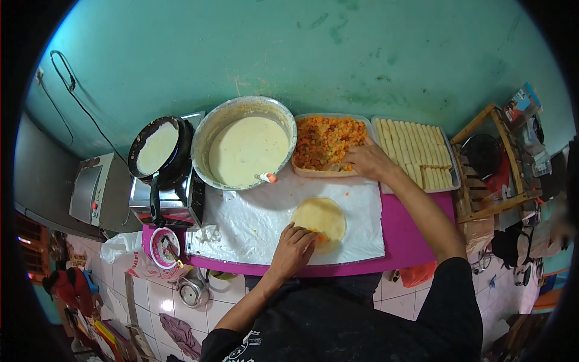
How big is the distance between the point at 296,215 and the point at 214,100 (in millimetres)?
472

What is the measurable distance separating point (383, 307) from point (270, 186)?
118.0 cm

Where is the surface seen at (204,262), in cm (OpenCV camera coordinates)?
(-29.2, 24.7, 48.9)

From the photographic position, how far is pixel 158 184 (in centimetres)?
36.0

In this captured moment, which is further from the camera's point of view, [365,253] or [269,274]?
[365,253]

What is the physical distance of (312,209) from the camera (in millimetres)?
547

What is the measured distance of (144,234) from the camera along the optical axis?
50.7cm

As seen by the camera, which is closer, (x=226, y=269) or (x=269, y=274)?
(x=269, y=274)

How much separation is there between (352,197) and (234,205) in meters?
0.363

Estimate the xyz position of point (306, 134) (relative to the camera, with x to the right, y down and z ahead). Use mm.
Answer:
(29, -160, 590)

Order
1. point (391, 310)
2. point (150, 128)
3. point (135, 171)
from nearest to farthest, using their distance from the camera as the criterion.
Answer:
point (135, 171) < point (150, 128) < point (391, 310)

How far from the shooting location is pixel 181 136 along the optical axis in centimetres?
44.4

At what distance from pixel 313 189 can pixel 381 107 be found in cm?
37.2

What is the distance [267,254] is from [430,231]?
0.422 metres

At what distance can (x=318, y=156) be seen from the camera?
575mm

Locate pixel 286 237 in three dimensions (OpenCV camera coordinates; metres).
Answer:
(-0.026, 0.130, 0.433)

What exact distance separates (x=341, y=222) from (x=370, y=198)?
123 millimetres

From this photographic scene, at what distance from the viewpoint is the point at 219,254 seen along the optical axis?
1.612 feet

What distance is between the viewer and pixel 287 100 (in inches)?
22.19

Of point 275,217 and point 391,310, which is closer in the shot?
point 275,217

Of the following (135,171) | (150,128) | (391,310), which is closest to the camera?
(135,171)

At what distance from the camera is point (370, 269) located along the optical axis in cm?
48.4

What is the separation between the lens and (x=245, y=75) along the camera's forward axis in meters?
0.457
